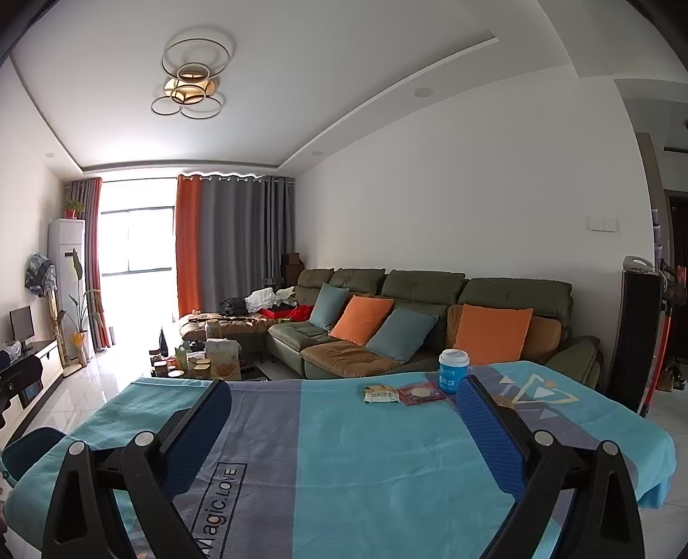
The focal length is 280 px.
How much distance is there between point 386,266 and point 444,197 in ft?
2.787

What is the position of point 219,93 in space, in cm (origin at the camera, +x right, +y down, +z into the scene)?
(-102.6, -159.2, 177.4)

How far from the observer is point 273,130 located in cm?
266.5

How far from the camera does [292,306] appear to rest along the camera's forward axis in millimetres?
3082

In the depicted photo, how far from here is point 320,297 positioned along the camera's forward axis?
2591mm

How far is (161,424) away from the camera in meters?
0.321

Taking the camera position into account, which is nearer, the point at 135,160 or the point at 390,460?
the point at 390,460

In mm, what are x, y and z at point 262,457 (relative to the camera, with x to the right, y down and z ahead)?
(-106, 225, 290)

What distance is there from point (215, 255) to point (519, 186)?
11.848 ft

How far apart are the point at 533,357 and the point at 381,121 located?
7.930 feet

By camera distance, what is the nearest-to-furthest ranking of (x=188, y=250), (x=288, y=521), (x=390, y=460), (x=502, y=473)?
(x=502, y=473) < (x=288, y=521) < (x=390, y=460) < (x=188, y=250)

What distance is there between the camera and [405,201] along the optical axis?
2341mm

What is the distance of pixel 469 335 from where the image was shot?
4.373ft

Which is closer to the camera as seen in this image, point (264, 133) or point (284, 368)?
point (284, 368)

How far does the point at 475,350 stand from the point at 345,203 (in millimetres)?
2284

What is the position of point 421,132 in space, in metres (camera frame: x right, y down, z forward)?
(0.675, -1.302, 2.131)

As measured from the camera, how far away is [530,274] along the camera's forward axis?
1423 mm

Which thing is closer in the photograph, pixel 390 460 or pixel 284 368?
pixel 390 460

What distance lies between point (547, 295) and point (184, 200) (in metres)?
4.076

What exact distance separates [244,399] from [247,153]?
3.481 meters

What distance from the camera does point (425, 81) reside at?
166.5 cm

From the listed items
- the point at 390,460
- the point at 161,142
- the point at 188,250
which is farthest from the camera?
the point at 188,250

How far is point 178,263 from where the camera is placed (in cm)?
326.4
